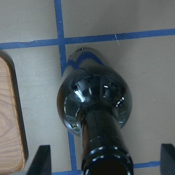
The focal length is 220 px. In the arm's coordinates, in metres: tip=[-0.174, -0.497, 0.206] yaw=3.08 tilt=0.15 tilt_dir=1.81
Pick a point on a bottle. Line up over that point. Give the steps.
Bottle: at (93, 96)
Spot straight below the gripper: (89, 76)
Offset right in the picture: about -0.005 m
Offset up in the picture: about 0.030 m (measured parallel to the ground, though from here the point appears below the landing spot)
Picture right, in the arm's axes = (cos(yaw), sin(yaw)) = (cos(3.08), sin(3.08)) = (-0.998, 0.062)
Picture up, in the arm's axes = (-sin(yaw), cos(yaw)) = (-0.062, -0.998)
Move = offset right * picture right + offset up * picture up = -0.005 * (-0.998, 0.062) + 0.030 * (-0.062, -0.998) = (0.003, -0.030) m
Target = tip + move = (-0.174, -0.497) + (0.003, -0.030) = (-0.171, -0.527) m
Distance to move = sqrt(0.003^2 + (-0.030)^2) = 0.030 m
Already lined up (within 0.02 m)? 0.030 >= 0.02, so no
